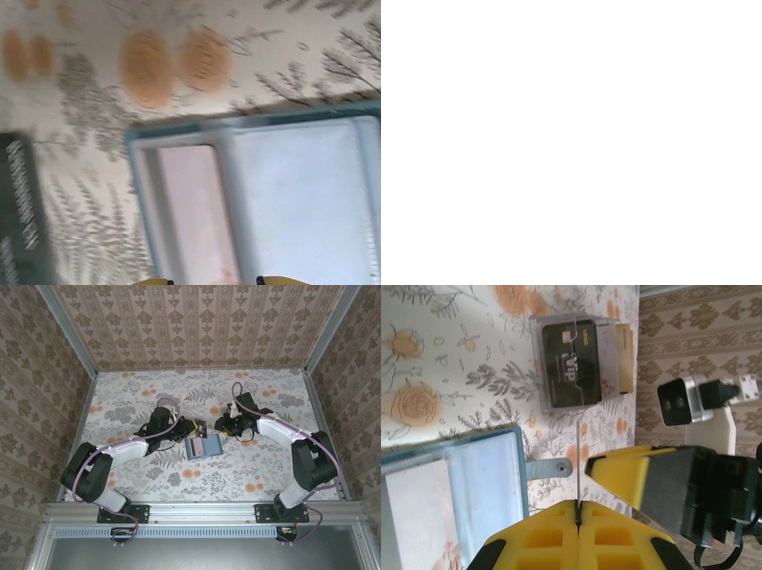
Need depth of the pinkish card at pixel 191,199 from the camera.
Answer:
211 mm
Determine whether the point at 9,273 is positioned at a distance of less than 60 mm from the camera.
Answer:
no
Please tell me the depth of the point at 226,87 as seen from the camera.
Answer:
193 mm
